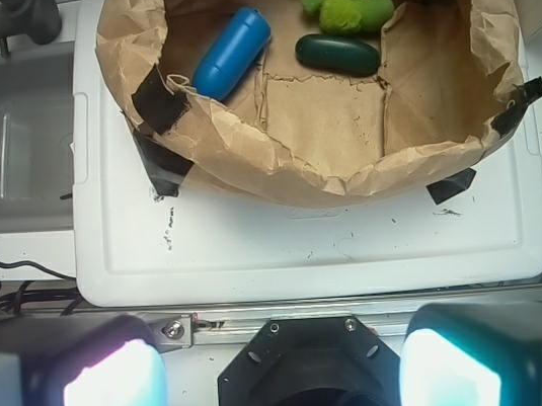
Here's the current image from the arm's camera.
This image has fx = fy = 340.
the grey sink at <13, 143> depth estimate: 31.0 cm.
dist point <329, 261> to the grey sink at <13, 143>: 32.0 cm.
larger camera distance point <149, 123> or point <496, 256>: Point <496, 256>.
